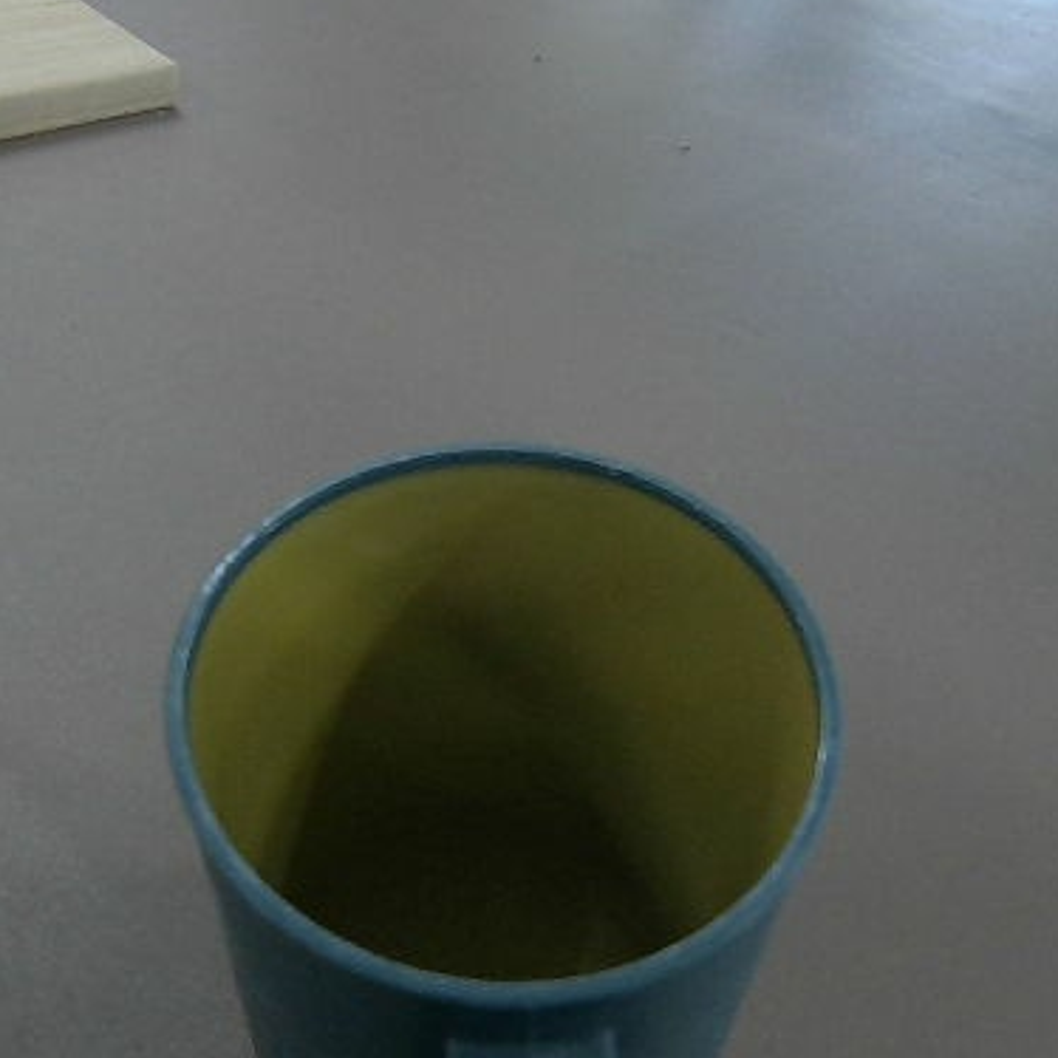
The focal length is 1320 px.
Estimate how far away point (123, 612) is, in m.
0.299
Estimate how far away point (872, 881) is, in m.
0.284
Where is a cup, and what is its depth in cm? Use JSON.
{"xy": [502, 705], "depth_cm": 21.5}
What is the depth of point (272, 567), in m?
0.175
